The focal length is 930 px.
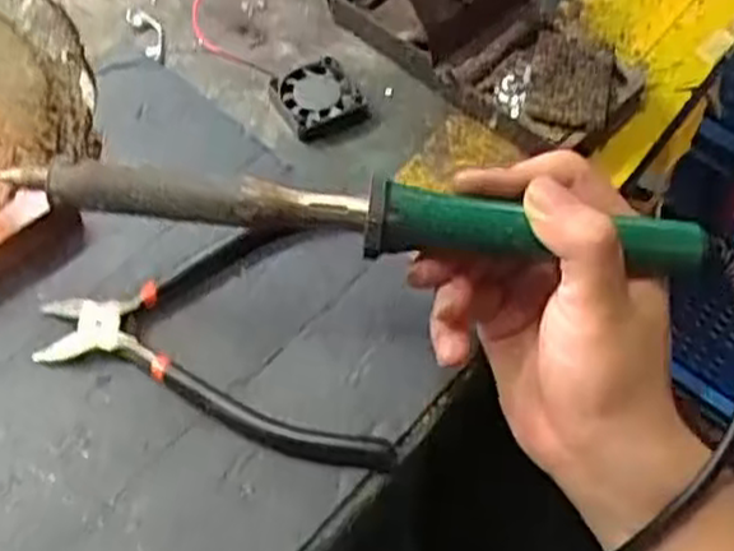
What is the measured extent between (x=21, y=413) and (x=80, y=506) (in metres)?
0.049

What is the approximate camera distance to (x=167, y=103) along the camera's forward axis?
1.537 feet

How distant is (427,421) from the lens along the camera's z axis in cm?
38.9

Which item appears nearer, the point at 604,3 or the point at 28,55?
the point at 28,55

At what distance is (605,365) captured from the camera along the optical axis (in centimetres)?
34.2

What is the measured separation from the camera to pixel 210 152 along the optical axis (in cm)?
46.9

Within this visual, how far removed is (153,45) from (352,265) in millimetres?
181

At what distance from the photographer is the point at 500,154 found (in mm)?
465

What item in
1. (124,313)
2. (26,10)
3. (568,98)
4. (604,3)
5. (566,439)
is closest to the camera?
(26,10)

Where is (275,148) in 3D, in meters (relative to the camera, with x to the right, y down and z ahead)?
(-0.046, -0.064, 0.469)

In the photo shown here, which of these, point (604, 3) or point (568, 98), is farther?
point (604, 3)

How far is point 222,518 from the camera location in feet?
1.196

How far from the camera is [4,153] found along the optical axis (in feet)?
1.273

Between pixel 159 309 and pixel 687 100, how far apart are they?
299 millimetres

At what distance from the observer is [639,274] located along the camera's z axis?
0.359 m

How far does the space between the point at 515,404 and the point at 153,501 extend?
0.151 metres

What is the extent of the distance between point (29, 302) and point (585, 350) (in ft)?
0.779

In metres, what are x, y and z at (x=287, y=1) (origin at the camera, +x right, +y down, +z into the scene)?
(-0.046, -0.157, 0.528)

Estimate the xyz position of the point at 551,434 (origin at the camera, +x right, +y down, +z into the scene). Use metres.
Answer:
(0.071, 0.061, 0.366)

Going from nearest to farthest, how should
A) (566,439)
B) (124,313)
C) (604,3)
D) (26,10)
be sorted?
(26,10)
(566,439)
(124,313)
(604,3)

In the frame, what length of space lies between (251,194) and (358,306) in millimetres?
92

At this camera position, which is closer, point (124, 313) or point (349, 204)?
point (349, 204)

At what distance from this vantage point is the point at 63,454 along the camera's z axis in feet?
1.219
